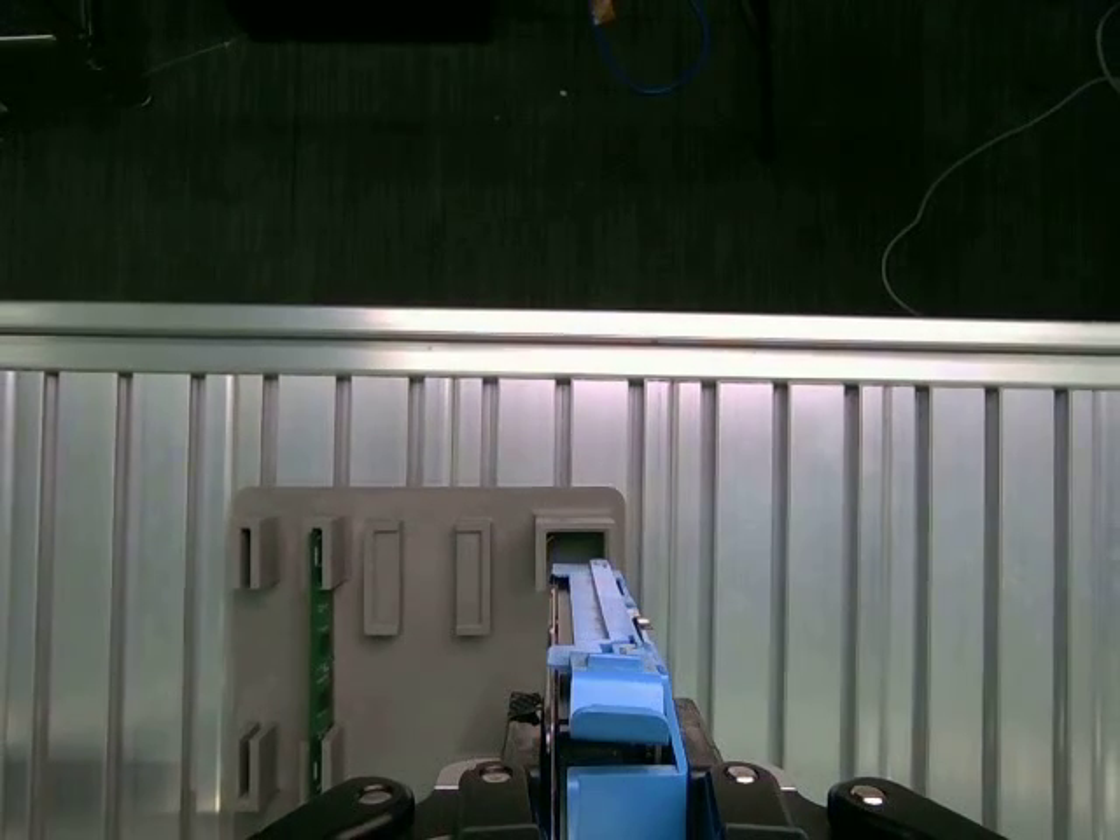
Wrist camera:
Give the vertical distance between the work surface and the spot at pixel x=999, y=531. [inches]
0.0 inches
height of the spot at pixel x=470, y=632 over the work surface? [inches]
0.7 inches
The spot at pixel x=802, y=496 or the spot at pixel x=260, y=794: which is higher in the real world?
the spot at pixel x=260, y=794
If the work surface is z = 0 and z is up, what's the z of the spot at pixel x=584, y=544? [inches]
0.8 inches
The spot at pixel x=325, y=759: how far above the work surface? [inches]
1.0 inches
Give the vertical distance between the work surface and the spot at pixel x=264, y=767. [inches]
0.8 inches
